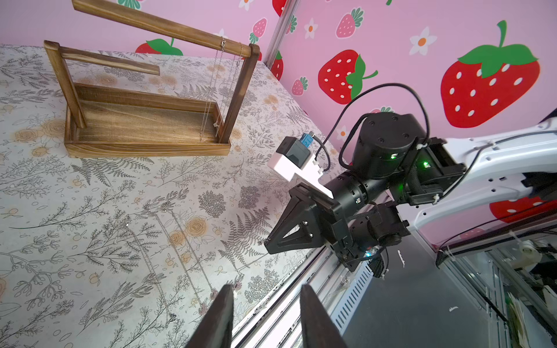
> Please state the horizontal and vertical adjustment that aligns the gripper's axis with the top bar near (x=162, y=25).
Left by 14.7 centimetres, then up by 14.5 centimetres.
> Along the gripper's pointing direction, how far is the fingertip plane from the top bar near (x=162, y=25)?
26.2 centimetres.
